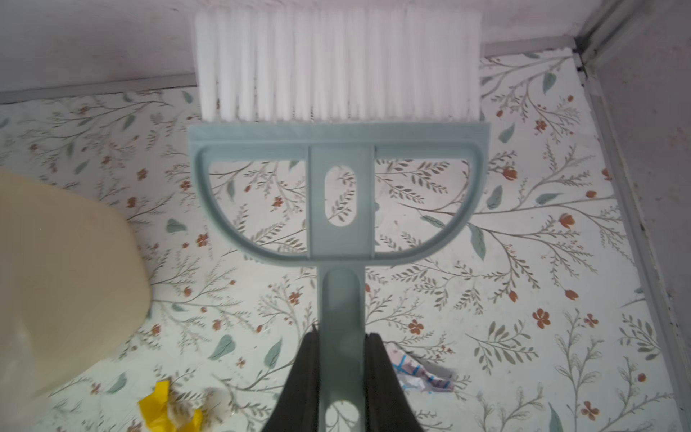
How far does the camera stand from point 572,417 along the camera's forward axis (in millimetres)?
225

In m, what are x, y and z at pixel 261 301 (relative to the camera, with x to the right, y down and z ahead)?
(-0.097, 0.100, 0.285)

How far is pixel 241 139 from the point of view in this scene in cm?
8.8

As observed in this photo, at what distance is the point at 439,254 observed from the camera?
10.84 inches

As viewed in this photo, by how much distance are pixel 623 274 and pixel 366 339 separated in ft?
1.071

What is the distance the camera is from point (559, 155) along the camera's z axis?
28.8cm

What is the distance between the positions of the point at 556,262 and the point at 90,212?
51.2cm

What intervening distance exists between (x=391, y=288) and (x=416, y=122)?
21.7cm

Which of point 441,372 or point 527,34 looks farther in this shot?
point 527,34

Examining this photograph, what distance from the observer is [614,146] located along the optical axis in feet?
1.070

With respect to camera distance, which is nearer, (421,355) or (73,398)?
(421,355)

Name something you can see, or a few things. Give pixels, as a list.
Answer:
- pale blue-grey brush (338, 210)

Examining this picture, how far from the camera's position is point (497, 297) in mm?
258

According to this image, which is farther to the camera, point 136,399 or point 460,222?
point 136,399

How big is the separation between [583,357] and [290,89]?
34.3 centimetres

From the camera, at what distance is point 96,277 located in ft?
0.769

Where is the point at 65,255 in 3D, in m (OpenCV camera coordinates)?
(-0.245, 0.037, 0.213)

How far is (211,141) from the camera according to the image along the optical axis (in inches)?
3.44
